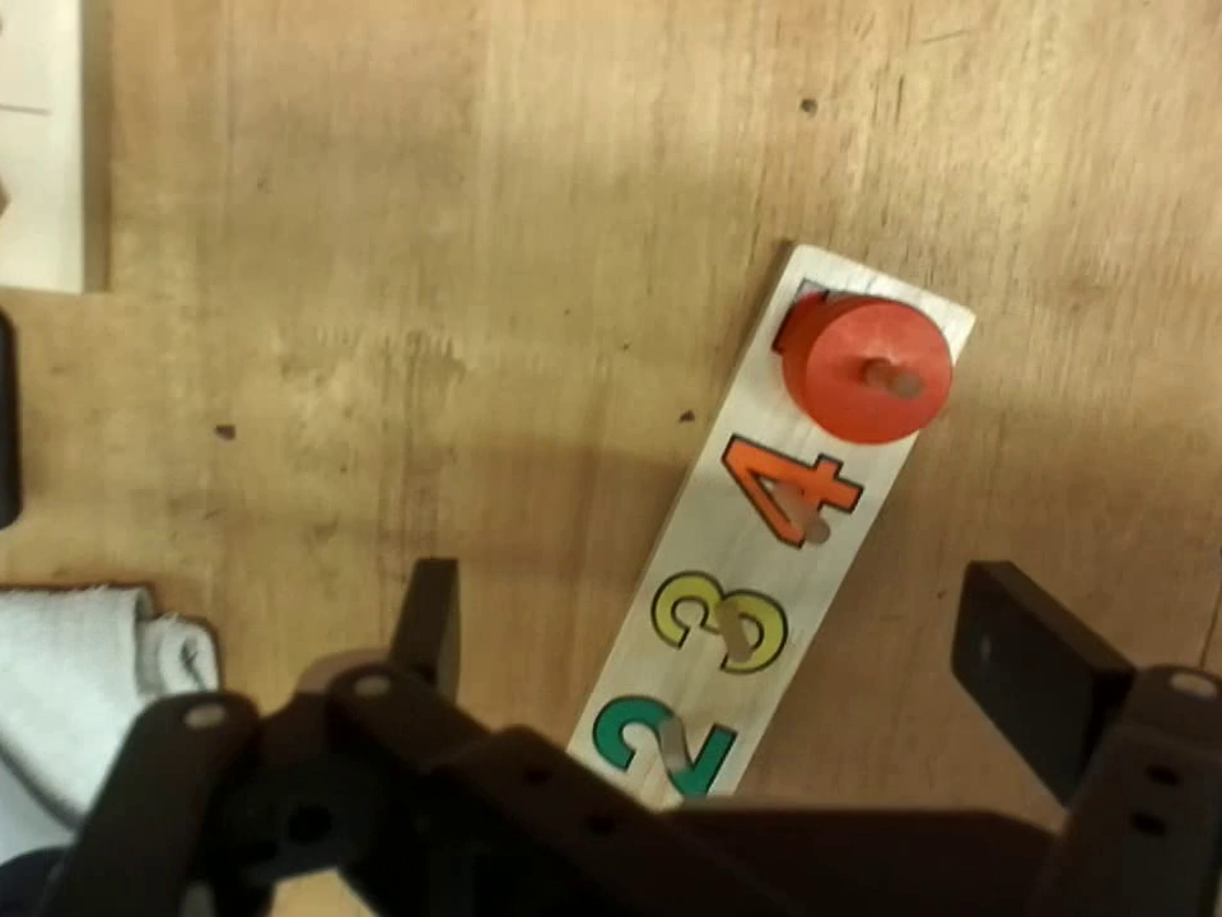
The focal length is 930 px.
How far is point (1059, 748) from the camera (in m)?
0.13
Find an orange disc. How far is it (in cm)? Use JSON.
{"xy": [857, 341], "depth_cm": 23.1}
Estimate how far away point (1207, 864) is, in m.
0.08
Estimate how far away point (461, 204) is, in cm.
27.0
